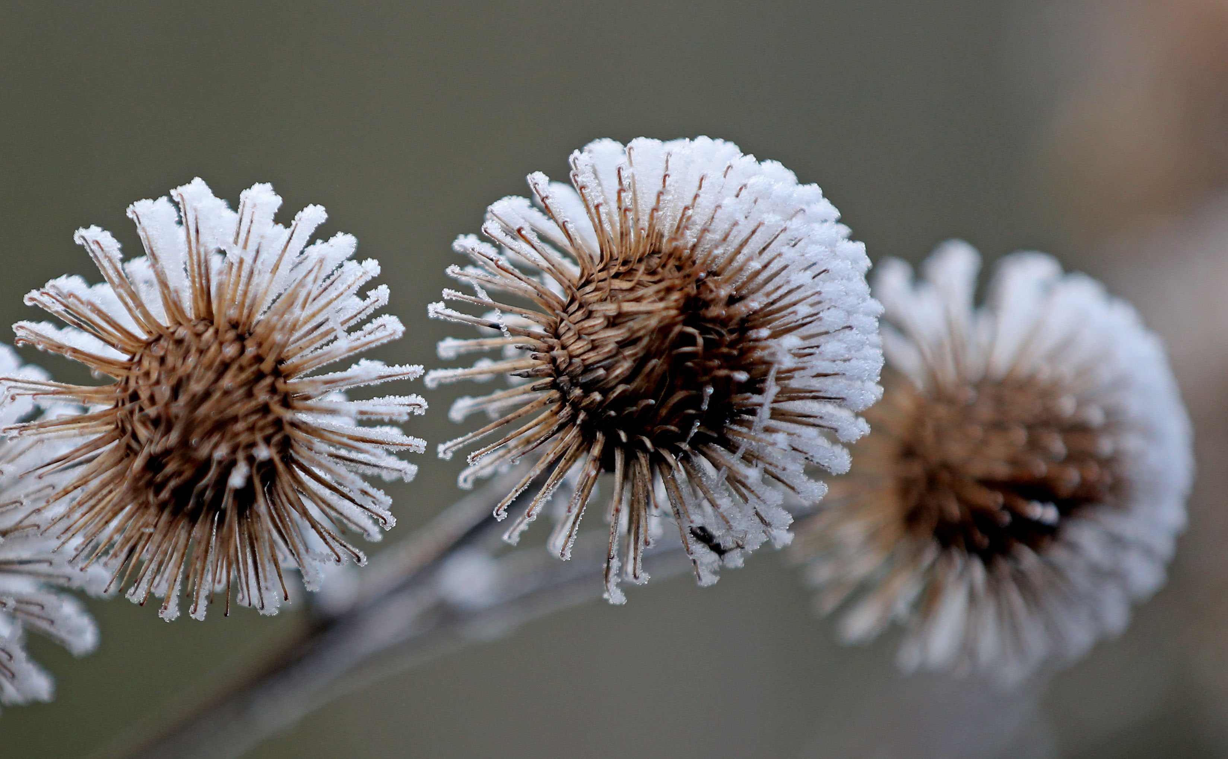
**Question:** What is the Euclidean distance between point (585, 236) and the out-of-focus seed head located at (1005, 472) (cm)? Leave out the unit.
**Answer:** 3.4

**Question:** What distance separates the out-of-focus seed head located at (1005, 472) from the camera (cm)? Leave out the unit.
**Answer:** 8.8

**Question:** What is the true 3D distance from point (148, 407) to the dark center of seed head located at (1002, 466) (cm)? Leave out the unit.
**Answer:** 5.4

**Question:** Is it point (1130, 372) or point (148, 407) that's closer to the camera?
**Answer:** point (148, 407)

